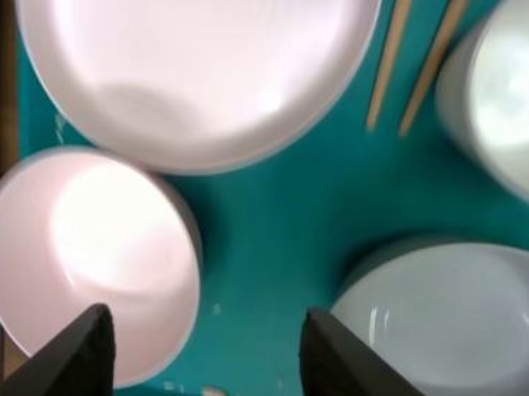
Input: Work out how the tool tip must move in its own frame to touch the white plate at pixel (198, 10).
Output: left: 0.5 centimeters, up: 4.3 centimeters, forward: 18.0 centimeters
